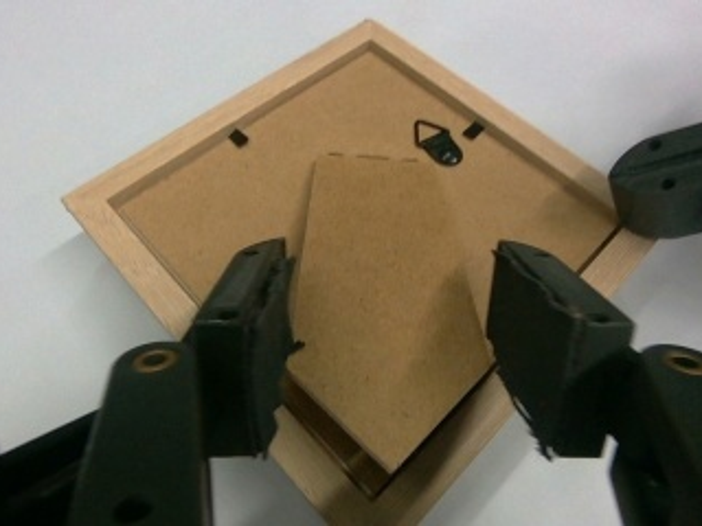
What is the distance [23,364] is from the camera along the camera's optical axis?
13.7 centimetres

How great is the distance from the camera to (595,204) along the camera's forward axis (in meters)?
0.137

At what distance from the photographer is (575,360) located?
0.070m

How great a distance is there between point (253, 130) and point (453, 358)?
92 mm

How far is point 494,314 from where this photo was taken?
0.096 meters

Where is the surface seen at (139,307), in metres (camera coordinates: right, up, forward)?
(-0.066, -0.014, 0.147)

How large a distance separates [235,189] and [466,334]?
0.251ft

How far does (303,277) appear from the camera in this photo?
10.3 cm

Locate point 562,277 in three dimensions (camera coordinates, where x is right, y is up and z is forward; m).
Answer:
(0.037, -0.002, 0.082)

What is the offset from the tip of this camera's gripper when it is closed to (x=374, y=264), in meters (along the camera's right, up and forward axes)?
(-0.003, 0.007, 0.009)

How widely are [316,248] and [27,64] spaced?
0.566 ft

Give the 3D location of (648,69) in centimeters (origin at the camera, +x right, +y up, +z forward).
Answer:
(13.0, 8.5, 20.8)

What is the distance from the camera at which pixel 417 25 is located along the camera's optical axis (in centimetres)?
21.7

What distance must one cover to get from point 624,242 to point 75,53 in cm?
22.0

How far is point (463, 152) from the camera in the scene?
146 mm

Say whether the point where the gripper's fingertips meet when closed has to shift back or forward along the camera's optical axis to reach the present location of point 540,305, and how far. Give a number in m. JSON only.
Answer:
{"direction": "back", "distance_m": 0.035}

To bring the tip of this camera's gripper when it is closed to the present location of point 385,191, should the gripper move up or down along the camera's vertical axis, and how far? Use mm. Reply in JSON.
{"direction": "up", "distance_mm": 28}

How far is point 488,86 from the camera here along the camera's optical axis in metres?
0.199

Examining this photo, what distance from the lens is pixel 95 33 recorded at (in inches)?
8.11

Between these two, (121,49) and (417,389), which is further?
(121,49)

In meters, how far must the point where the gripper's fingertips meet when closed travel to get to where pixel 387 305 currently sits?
0.004

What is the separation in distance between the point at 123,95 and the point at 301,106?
3.36 inches

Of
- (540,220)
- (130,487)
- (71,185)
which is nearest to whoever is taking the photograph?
(130,487)

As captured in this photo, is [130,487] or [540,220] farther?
[540,220]

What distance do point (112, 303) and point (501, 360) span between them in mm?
117

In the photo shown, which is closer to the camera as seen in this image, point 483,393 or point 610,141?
point 483,393

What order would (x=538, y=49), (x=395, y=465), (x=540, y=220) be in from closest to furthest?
(x=395, y=465) < (x=540, y=220) < (x=538, y=49)
